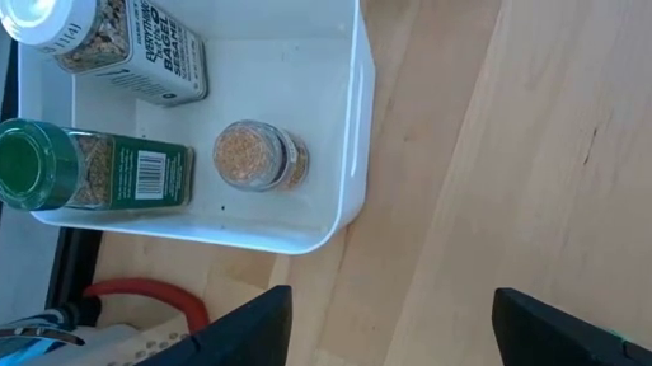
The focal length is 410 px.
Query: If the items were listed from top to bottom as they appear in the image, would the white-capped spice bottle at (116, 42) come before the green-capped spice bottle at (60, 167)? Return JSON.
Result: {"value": "yes"}
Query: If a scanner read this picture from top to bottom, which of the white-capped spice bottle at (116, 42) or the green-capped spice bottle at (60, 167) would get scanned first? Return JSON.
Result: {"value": "the white-capped spice bottle"}
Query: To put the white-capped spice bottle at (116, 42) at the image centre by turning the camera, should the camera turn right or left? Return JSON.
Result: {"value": "left"}
